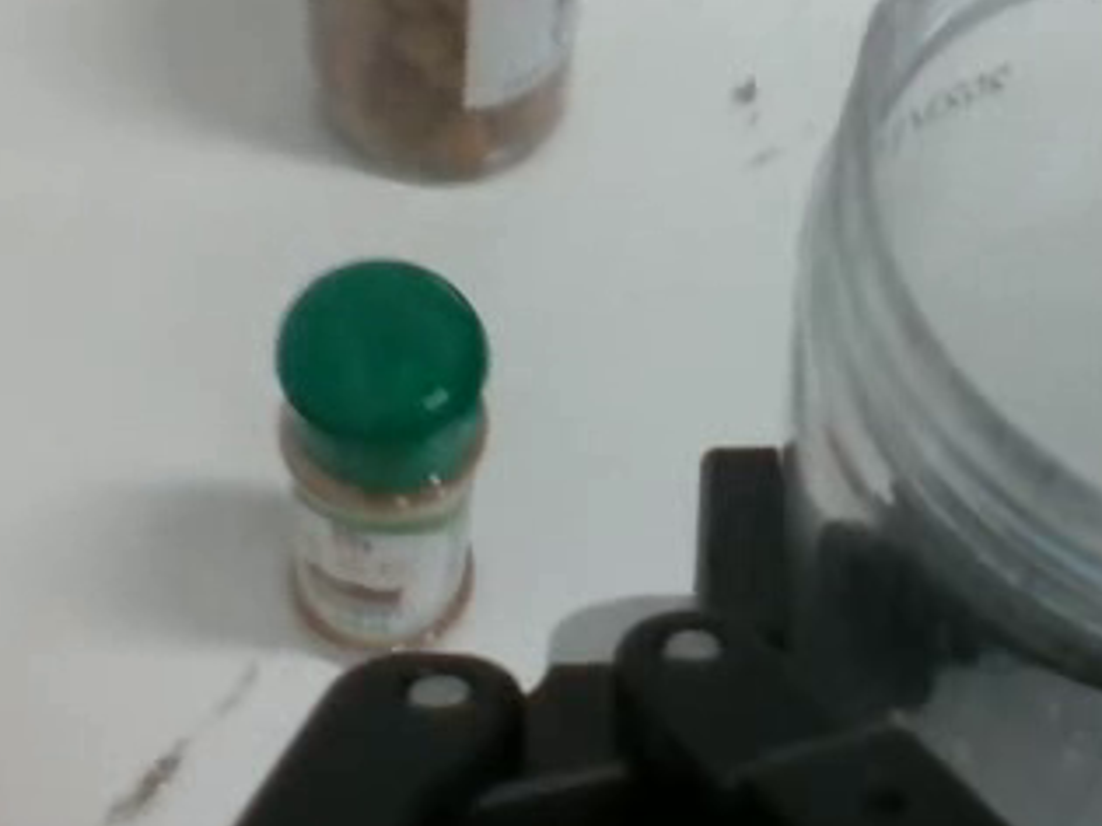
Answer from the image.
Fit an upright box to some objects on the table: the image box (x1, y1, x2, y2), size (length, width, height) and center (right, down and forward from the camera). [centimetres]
- green lid spice jar: [276, 262, 490, 651]; [3.6, 3.4, 10.2]; [-3.2, 1.4, 41.0] cm

